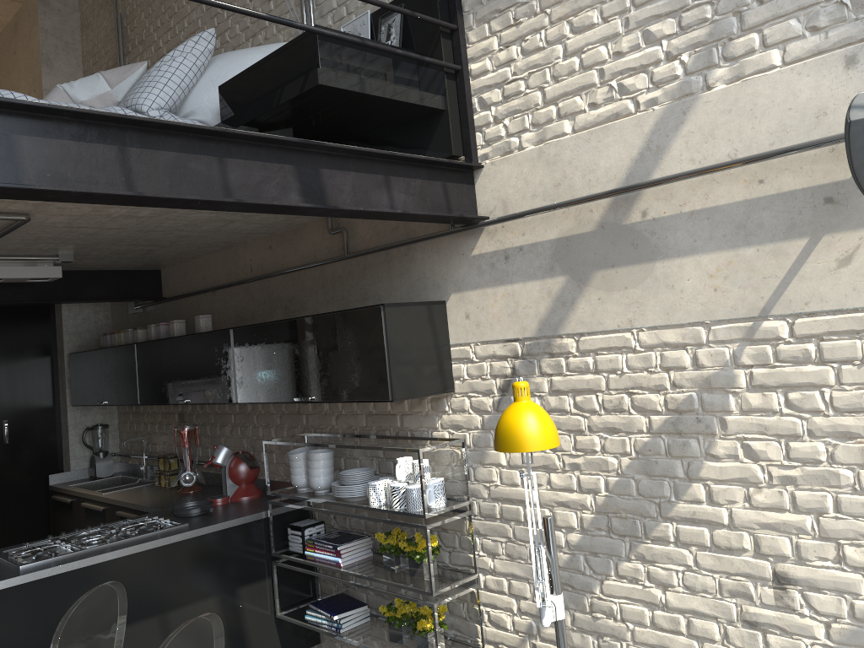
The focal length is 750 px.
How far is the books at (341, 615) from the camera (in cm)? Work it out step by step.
Opposite edges: (304, 615), (370, 615)
Real span ≈ 33.4 cm
Span in the image = 370 − 304 = 66 px
Distance from the camera = focal length × real span / span in the image = 750 × 33.4 / 66 = 379.5 cm
